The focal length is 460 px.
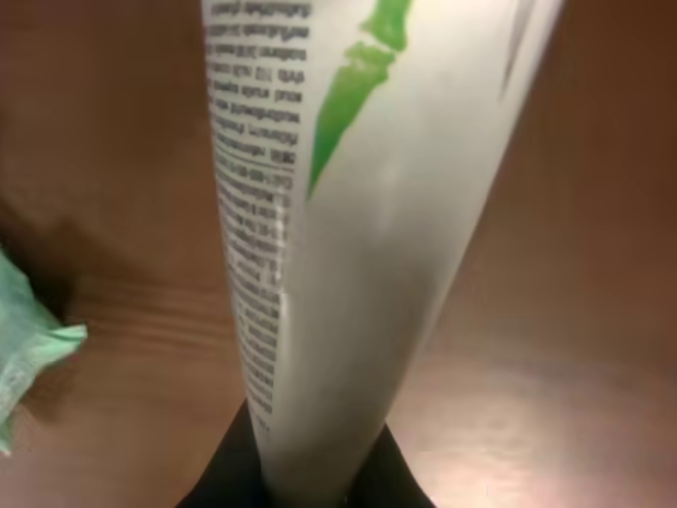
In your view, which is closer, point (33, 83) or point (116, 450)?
point (33, 83)

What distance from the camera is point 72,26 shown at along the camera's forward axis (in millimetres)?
268

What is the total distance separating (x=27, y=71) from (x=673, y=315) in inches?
17.10

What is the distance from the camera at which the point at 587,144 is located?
286 millimetres

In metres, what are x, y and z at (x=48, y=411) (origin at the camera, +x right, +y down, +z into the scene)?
(-0.203, 0.111, 0.304)

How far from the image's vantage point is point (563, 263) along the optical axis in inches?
11.65

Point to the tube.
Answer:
[349, 212]

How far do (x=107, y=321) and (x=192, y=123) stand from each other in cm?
14.3

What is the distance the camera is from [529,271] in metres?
0.296

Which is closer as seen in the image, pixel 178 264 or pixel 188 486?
pixel 178 264

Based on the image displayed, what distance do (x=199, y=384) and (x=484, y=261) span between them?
0.666ft

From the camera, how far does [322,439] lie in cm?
7.0

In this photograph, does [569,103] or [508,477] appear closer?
[569,103]

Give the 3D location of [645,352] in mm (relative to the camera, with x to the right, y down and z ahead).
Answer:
(194, 62, 305)

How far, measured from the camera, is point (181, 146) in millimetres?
280

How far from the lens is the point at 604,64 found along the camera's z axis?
280mm

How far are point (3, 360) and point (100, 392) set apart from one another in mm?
69

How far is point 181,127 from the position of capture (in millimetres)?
278
